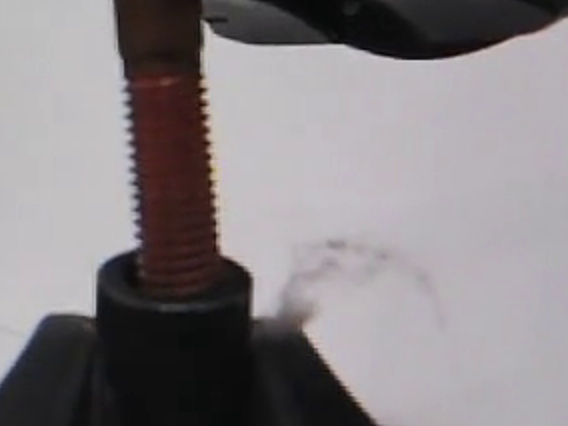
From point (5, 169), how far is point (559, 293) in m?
0.397

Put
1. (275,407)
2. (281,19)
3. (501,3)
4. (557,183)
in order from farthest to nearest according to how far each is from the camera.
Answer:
(557,183), (281,19), (501,3), (275,407)

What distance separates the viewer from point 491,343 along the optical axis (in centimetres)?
68.4

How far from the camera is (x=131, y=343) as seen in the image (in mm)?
103

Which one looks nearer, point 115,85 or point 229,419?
point 229,419

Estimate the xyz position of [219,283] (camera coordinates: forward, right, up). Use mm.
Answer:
(108, -7, -8)

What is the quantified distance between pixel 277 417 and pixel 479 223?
0.572 metres

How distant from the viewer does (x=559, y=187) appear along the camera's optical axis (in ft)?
2.069

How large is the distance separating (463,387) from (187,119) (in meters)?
0.625

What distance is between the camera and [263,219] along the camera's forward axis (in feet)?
2.297

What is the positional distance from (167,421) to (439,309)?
0.594 meters

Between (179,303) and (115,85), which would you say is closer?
(179,303)

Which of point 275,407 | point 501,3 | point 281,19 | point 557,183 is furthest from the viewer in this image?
point 557,183

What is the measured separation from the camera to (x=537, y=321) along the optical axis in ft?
2.193

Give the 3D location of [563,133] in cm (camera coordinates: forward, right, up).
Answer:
(61.7, 16.4, 4.9)

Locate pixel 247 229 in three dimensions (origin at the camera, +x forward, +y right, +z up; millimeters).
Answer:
(707, -26, -11)

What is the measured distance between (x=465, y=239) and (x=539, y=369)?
9.7 centimetres

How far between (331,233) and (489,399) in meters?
0.149

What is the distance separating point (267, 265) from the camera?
71.4 centimetres

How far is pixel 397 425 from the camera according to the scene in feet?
2.384

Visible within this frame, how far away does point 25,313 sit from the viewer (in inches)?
30.75

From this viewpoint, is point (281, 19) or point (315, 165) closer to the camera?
point (281, 19)

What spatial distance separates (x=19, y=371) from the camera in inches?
3.95
